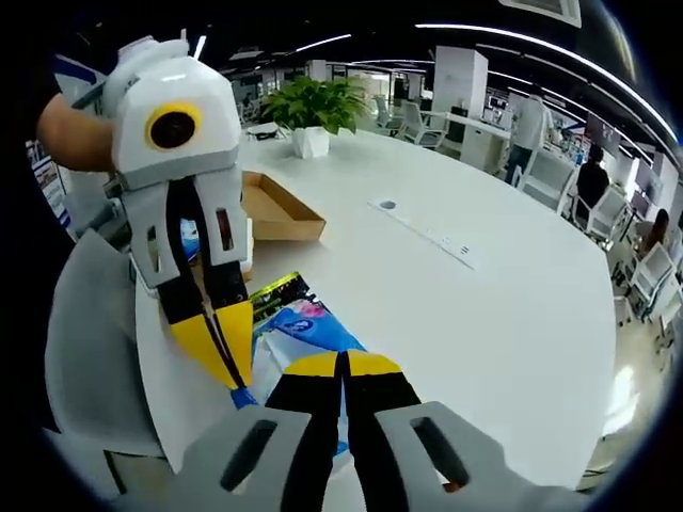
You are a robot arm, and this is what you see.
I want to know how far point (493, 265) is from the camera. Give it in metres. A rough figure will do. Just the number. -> 0.37
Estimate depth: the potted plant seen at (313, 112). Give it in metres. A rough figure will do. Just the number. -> 0.66
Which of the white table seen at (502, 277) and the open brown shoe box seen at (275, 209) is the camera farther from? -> open brown shoe box
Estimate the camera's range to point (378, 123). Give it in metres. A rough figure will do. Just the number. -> 3.57
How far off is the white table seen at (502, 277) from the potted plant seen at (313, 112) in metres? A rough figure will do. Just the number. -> 0.73
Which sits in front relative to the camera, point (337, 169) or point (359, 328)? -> point (359, 328)
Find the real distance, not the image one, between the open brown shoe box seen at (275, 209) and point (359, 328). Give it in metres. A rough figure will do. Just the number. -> 0.31
